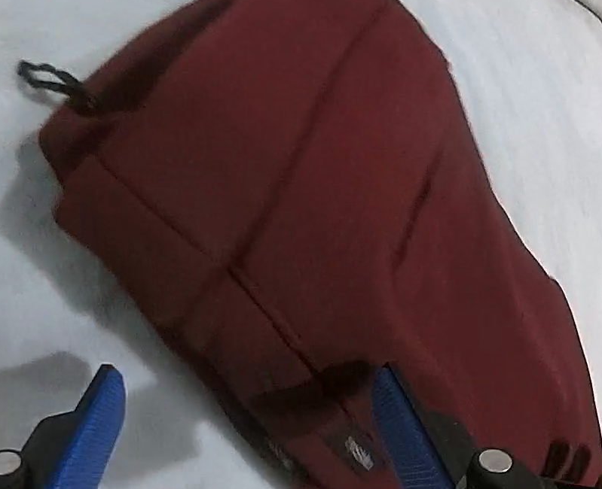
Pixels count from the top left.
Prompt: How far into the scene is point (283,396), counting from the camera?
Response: The camera is 128 mm from point (283,396).

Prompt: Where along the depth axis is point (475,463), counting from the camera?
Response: 74 mm from the camera.

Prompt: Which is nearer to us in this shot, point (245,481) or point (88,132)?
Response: Going with point (88,132).

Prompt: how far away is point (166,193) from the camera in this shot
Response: 112 mm, roughly.

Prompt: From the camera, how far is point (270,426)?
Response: Roughly 132 mm from the viewpoint.

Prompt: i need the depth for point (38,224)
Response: Looks like 116 mm.

